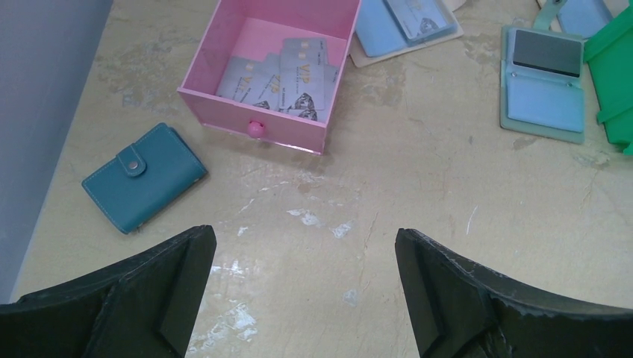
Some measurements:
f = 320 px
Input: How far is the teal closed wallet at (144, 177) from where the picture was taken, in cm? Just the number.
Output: 33.6
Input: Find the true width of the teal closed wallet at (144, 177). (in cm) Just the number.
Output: 7.6
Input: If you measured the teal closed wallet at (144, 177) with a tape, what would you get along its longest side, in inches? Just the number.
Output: 4.2
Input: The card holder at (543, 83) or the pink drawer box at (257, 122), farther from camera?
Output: card holder
